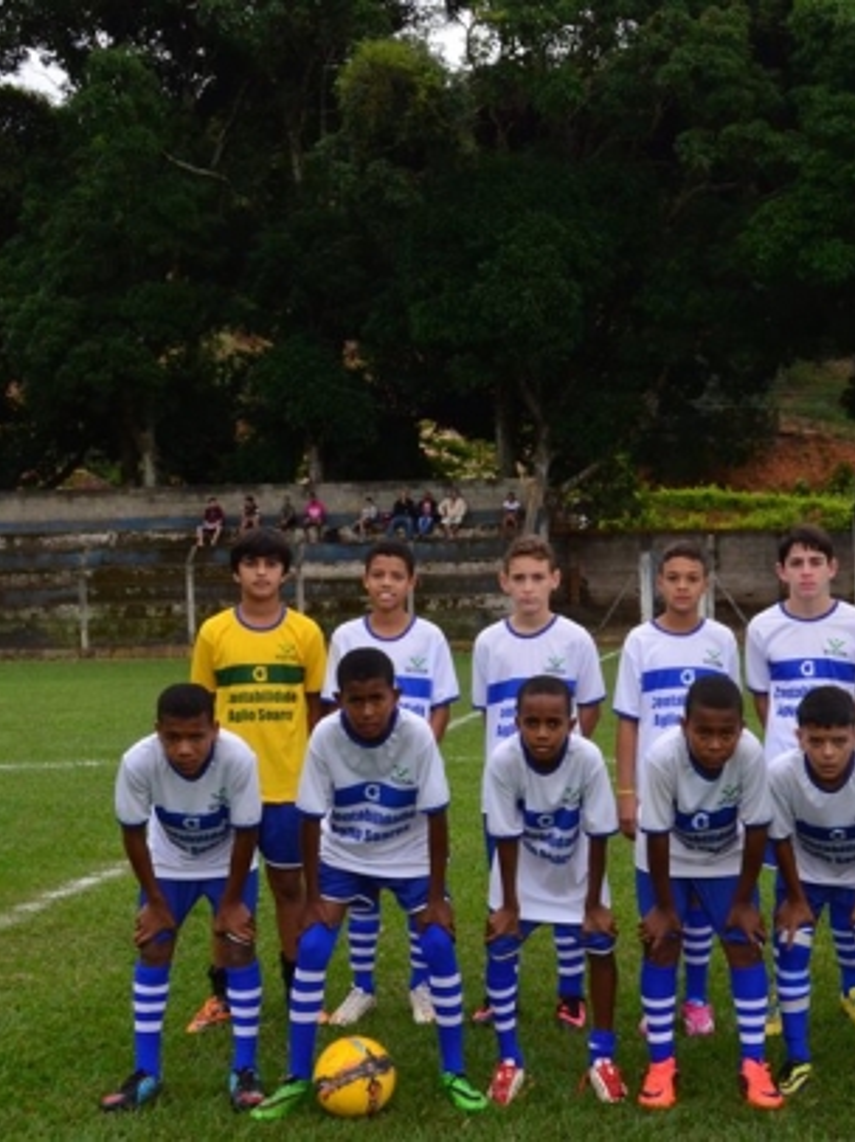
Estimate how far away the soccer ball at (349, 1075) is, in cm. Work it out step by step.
Endpoints: (313, 1076), (397, 1075)
Actual size ≈ 26.4 cm
Size in pixels = sqrt((397 - 313)^2 + (1076 - 1075)^2) = 84 px
Focal length ≈ 1610 px
Distance from the camera = focal length * actual size / size in pixels = 1610 * 26.4 / 84 = 506.0 cm
